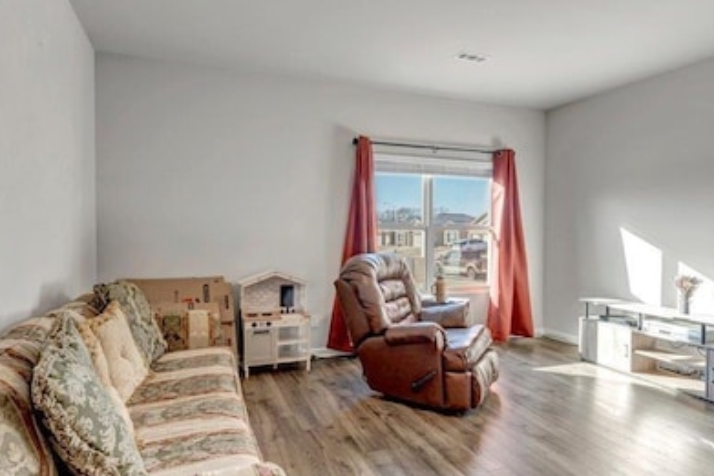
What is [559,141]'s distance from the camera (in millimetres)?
5037

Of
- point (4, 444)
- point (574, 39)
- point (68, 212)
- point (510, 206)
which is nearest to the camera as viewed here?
point (4, 444)

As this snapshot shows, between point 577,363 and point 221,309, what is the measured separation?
3199mm

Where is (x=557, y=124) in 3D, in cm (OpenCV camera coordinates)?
(225, -128, 505)

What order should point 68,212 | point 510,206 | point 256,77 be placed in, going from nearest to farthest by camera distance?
1. point 68,212
2. point 256,77
3. point 510,206

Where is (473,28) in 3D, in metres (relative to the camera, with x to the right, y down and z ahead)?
(0.79, -1.45, 3.05)

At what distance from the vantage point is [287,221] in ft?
13.3

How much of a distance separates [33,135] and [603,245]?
15.6ft

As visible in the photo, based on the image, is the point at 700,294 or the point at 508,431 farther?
the point at 700,294

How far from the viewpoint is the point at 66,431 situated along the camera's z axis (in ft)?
3.33

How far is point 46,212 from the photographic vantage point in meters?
2.19

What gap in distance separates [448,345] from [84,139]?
2960 millimetres

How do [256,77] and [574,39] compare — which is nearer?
[574,39]

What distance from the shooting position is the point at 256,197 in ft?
12.9

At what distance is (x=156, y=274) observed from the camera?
361cm

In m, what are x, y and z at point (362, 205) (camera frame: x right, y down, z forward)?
(0.04, -0.32, 4.19)

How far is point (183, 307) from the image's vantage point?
2.90 m

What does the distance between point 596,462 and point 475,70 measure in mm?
3047

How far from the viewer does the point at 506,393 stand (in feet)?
11.0

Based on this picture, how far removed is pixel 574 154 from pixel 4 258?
5002 mm

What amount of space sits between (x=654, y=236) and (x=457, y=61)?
2361mm

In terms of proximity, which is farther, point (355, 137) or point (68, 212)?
point (355, 137)

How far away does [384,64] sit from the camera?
373 centimetres
